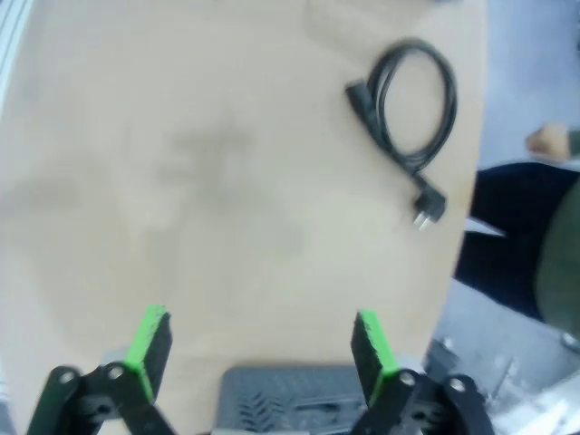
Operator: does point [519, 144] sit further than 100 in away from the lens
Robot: no
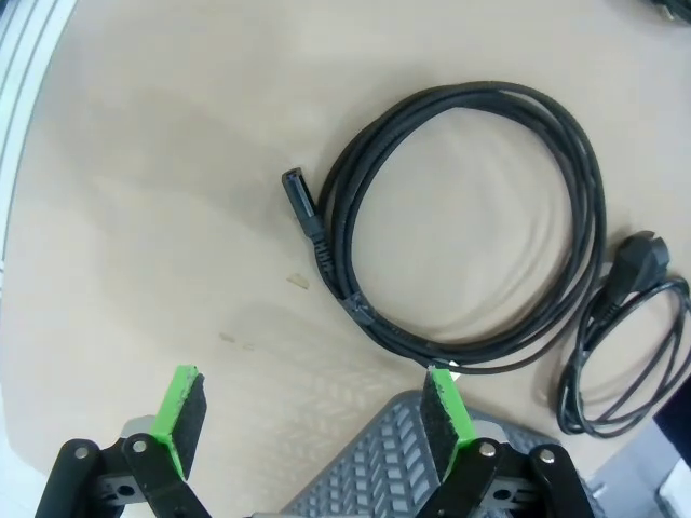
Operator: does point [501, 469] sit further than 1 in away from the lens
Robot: yes
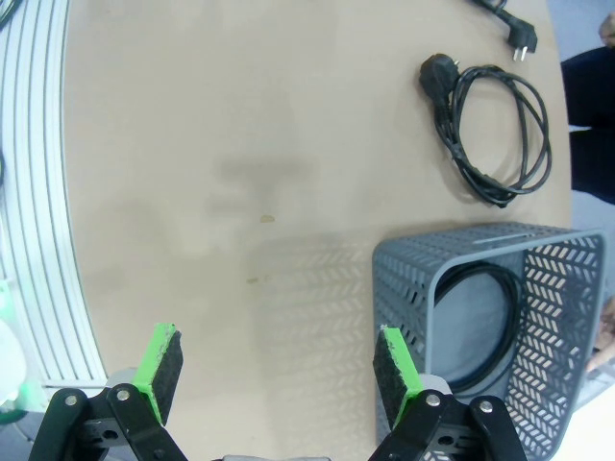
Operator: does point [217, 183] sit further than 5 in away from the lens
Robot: yes
